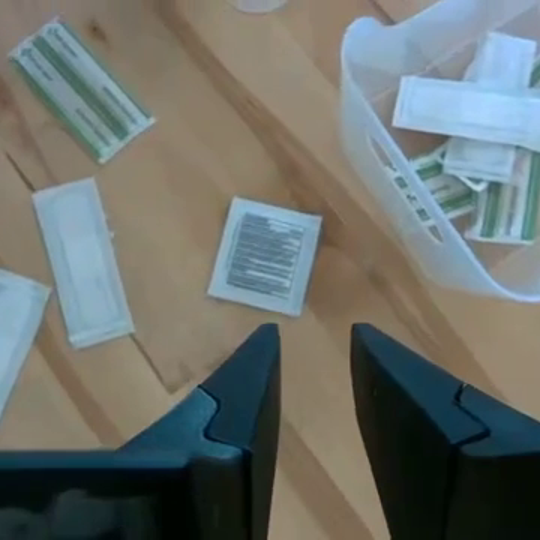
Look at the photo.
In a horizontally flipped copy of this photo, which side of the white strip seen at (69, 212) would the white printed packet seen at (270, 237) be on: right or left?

left

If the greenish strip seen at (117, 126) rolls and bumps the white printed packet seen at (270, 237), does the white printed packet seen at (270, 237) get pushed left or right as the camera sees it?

right

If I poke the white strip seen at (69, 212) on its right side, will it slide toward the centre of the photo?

no

